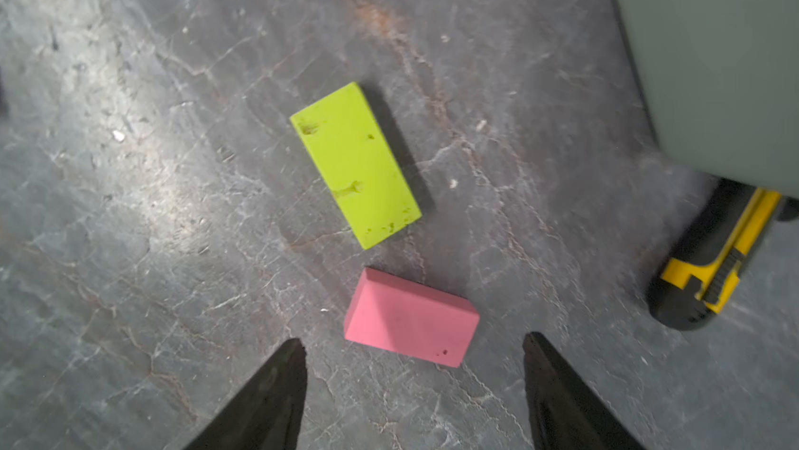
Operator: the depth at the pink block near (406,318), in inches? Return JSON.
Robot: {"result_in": 5.8}
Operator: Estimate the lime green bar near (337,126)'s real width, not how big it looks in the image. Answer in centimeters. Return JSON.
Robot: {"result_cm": 2.9}
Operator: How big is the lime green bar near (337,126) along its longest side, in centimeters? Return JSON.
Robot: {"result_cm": 5.9}
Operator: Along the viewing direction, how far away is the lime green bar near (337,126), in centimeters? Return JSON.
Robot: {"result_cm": 12.8}
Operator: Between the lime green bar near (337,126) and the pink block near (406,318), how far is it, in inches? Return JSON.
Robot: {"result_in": 3.4}
